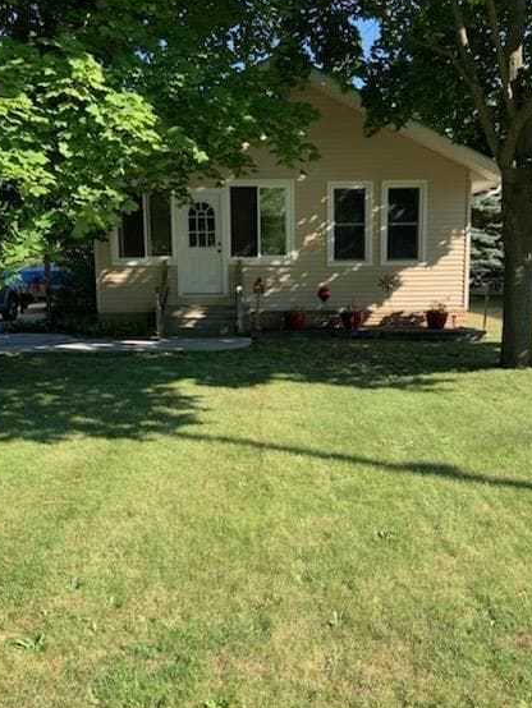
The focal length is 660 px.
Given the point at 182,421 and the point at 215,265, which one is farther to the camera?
the point at 215,265

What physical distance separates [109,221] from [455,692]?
4161mm

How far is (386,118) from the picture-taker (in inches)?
401

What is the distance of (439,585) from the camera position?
3210 mm

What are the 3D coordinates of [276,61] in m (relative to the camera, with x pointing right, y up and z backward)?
(0.16, 4.41, -9.94)

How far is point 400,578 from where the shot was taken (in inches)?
129

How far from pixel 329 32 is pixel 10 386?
6.86 metres

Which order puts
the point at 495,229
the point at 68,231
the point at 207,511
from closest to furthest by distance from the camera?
the point at 207,511, the point at 68,231, the point at 495,229

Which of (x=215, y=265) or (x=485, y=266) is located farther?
(x=485, y=266)

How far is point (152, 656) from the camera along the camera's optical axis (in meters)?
2.67

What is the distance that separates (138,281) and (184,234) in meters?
1.37

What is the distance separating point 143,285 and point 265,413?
25.3 ft

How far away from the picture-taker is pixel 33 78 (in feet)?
16.9

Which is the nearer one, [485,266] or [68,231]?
[68,231]

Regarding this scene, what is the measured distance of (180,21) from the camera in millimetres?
8092

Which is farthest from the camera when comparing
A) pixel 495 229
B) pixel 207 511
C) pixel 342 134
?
pixel 495 229

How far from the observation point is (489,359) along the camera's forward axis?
10043 mm

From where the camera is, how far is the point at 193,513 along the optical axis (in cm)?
409

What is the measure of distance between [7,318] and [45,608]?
57.1 ft

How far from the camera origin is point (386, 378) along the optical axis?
861 cm

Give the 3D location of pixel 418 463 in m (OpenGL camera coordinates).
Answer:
(1.16, -0.83, -5.01)

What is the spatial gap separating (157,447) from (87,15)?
412 centimetres

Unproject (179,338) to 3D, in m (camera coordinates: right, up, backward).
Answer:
(-1.67, 0.31, -12.81)
